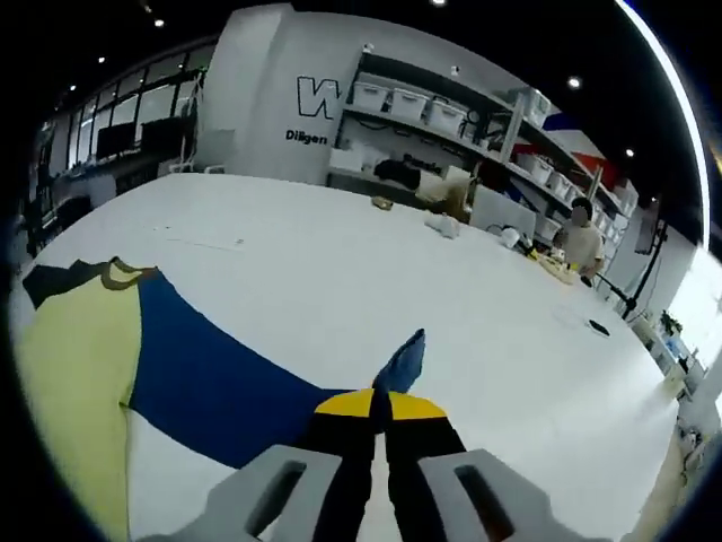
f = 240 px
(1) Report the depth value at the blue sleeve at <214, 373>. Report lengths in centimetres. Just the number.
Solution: 18
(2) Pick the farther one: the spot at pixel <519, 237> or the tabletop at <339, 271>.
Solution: spot at pixel <519, 237>
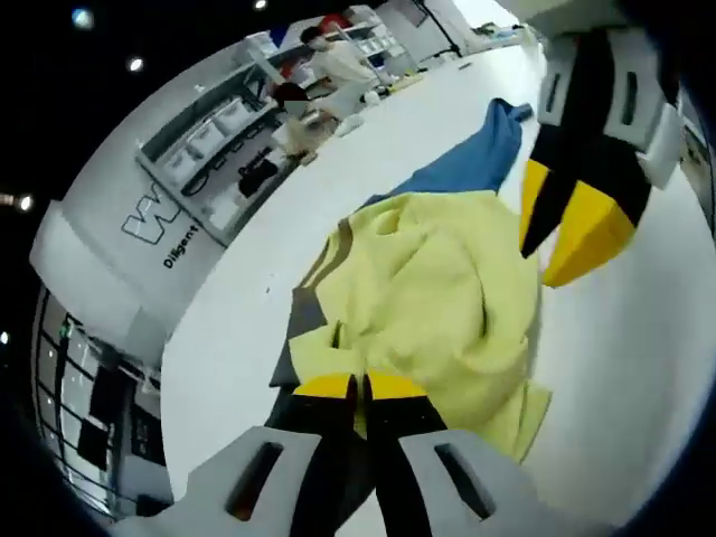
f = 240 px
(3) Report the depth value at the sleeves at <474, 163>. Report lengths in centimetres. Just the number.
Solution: 26
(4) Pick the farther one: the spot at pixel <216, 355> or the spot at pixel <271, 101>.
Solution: spot at pixel <271, 101>
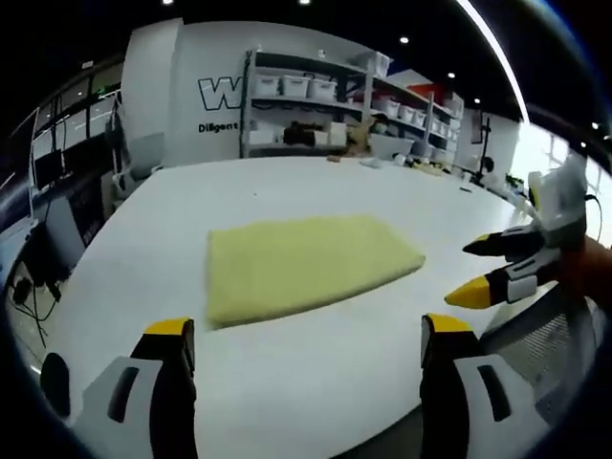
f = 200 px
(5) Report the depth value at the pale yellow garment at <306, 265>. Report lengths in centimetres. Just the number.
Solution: 31
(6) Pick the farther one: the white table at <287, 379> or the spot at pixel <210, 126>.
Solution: spot at pixel <210, 126>
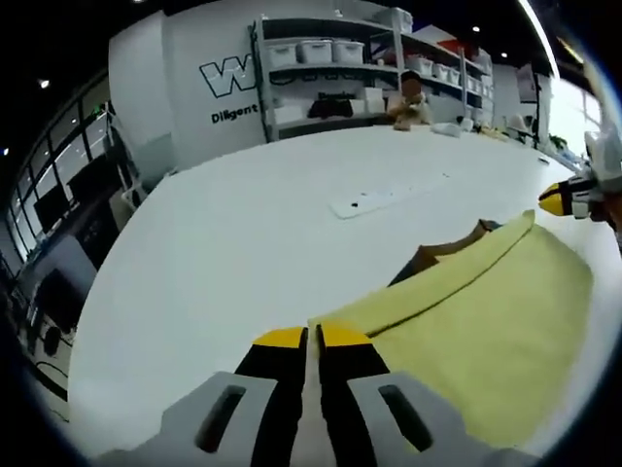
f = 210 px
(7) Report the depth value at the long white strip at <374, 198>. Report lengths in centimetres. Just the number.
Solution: 29
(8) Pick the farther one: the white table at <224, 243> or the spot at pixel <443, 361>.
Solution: white table at <224, 243>
